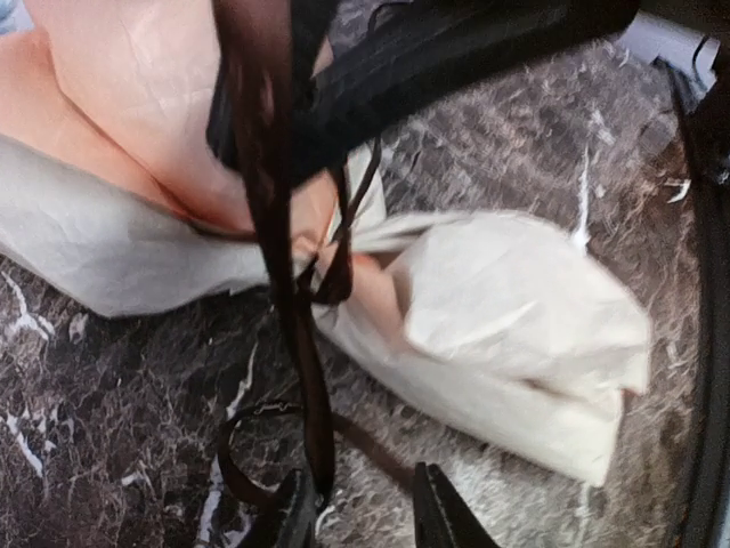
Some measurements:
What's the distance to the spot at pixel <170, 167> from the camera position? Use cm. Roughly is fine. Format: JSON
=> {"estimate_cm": 12}
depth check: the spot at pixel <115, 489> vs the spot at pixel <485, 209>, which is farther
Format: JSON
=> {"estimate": "spot at pixel <485, 209>"}
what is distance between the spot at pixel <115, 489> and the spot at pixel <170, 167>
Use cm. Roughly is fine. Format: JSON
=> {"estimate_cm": 14}
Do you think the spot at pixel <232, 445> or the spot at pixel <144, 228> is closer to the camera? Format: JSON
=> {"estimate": "spot at pixel <144, 228>"}
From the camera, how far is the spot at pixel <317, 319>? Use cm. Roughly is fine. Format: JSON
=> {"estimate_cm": 15}
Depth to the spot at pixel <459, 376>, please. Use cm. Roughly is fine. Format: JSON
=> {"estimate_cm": 11}
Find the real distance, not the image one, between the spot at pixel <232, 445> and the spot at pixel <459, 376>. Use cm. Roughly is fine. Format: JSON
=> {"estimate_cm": 10}
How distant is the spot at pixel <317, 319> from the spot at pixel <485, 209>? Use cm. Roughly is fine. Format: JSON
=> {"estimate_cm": 13}
